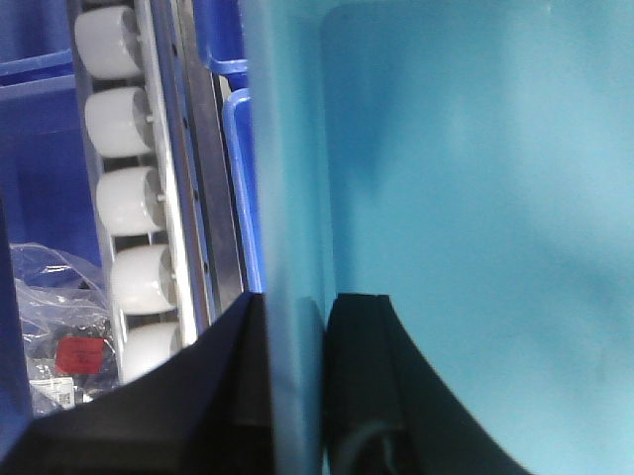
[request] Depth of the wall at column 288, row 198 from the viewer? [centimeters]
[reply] About 10.3 cm
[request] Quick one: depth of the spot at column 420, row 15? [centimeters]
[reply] About 15.6 cm
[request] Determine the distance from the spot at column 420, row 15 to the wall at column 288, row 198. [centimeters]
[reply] About 8.9 cm
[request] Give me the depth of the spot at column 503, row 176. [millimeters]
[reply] About 146 mm
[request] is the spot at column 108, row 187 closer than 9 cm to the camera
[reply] No
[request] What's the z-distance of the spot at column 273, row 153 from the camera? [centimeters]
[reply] About 10.1 cm
